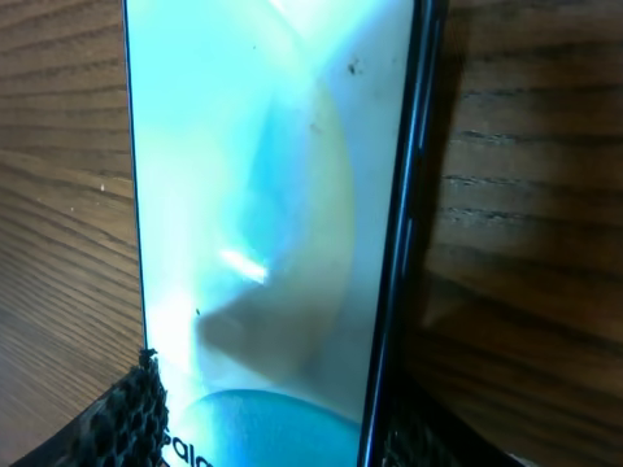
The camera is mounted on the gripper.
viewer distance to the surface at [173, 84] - 0.09 m
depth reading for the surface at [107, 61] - 0.11 m
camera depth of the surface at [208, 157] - 0.09 m
